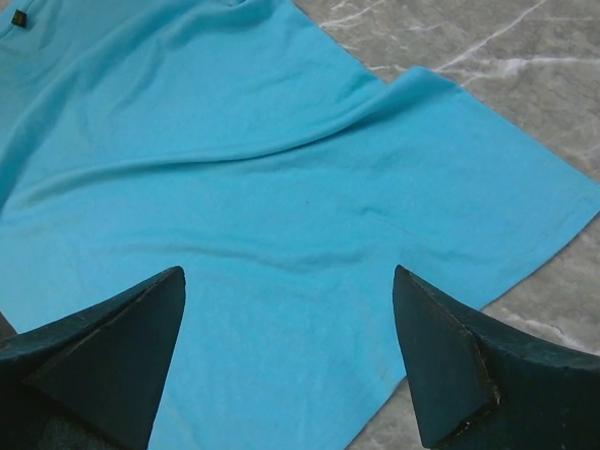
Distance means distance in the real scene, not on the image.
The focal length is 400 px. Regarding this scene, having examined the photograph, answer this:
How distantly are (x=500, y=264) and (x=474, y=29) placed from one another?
6.82 inches

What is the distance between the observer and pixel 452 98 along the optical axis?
292mm

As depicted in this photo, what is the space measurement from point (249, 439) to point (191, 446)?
5.5 cm

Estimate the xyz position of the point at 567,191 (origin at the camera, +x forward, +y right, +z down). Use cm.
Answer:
(26.3, 17.8, -2.2)

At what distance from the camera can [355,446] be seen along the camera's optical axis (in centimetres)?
28.9

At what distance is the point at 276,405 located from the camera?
1.018 ft

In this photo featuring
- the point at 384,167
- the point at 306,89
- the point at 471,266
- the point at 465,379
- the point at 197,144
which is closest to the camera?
the point at 465,379

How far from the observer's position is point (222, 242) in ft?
1.114

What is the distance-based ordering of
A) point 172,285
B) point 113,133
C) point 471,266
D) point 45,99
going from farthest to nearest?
1. point 45,99
2. point 113,133
3. point 471,266
4. point 172,285

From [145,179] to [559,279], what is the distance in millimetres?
343

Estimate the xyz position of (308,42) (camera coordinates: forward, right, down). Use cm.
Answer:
(33.4, 0.7, -15.2)

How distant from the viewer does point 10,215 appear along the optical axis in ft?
1.394

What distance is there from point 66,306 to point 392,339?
0.311 metres

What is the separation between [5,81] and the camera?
1.476ft

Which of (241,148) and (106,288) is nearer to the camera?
(241,148)

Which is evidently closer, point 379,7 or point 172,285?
point 172,285

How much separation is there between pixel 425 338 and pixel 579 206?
0.216 metres

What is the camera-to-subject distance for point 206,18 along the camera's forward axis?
0.364m

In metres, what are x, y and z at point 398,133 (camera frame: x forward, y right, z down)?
(0.302, 0.074, -0.069)

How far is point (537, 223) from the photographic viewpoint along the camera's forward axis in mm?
267

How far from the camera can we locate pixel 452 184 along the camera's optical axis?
28.7cm

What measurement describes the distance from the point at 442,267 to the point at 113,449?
0.787ft

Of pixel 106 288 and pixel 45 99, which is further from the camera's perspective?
pixel 45 99
